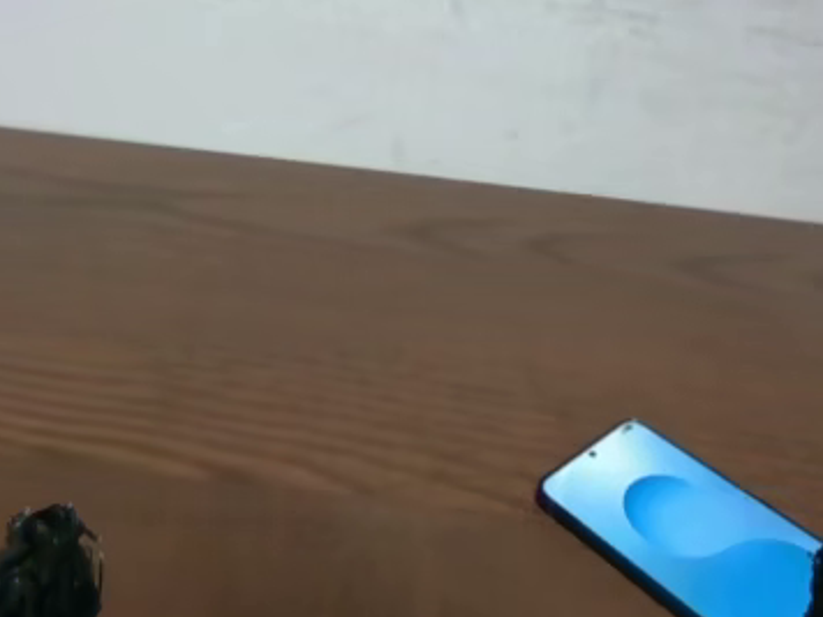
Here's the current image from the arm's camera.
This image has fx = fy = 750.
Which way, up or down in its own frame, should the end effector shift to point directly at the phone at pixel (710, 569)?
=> down
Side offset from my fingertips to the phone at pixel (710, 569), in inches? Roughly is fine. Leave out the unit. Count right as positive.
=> 4
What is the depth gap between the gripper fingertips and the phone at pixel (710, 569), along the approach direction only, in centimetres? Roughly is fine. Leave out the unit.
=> 15
